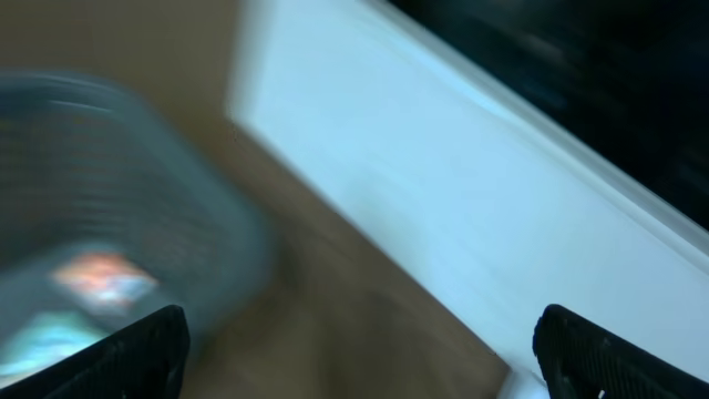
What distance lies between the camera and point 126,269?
1.687 ft

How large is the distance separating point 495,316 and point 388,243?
234mm

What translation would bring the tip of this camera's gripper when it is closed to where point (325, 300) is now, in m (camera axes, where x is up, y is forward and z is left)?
(-0.139, 0.523, 0.054)

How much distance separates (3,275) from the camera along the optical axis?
442 mm

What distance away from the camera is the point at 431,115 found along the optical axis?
1.794 ft

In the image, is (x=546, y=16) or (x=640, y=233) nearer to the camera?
(x=640, y=233)

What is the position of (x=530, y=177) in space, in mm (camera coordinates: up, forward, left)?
(31, 504, -244)

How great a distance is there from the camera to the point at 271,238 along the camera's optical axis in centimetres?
66.0

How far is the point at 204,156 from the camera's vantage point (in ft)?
2.37

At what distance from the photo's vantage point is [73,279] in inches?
18.67

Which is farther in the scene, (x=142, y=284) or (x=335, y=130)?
(x=335, y=130)

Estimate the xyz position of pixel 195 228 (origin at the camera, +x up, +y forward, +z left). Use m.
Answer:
(-0.048, 0.603, 0.271)

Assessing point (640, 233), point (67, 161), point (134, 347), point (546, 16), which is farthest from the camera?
point (546, 16)

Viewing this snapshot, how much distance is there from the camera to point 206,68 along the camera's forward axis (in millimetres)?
729

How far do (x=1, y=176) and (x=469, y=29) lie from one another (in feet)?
2.27

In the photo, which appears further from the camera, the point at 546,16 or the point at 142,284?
the point at 546,16

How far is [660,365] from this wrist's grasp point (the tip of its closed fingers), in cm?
6.4

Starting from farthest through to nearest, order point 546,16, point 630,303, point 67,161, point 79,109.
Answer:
point 546,16
point 630,303
point 67,161
point 79,109

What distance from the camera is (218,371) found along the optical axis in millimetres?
488

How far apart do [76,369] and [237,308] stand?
528mm

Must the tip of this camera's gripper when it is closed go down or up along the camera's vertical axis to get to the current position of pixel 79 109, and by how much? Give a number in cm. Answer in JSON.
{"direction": "up", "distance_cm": 13.4}

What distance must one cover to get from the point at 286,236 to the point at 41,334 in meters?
0.36

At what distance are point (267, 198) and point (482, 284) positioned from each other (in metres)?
0.43

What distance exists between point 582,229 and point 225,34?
714 millimetres

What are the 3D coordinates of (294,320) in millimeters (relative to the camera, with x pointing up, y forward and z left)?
(-193, 574, 100)

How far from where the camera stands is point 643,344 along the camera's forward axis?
517 mm

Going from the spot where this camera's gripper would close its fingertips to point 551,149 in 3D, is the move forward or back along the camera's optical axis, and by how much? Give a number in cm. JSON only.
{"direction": "forward", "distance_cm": 38.7}
